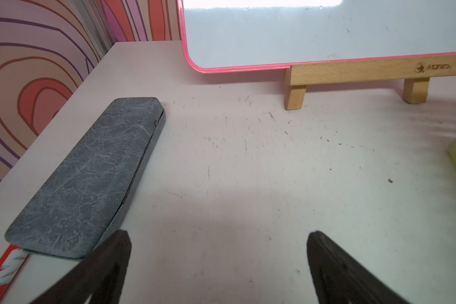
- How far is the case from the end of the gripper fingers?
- 0.139m
